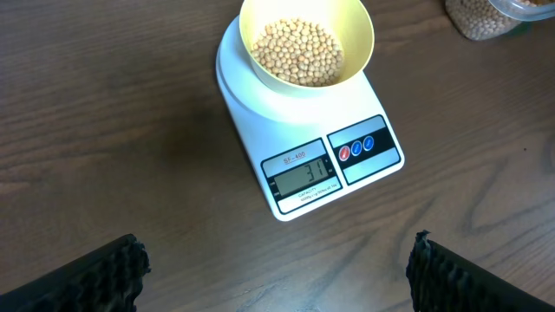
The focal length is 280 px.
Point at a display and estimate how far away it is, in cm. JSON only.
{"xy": [310, 172], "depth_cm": 27.6}
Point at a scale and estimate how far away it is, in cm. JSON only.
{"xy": [321, 142], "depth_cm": 28.2}
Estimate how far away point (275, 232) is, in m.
0.275
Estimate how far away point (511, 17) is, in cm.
31.4
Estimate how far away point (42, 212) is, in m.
0.253
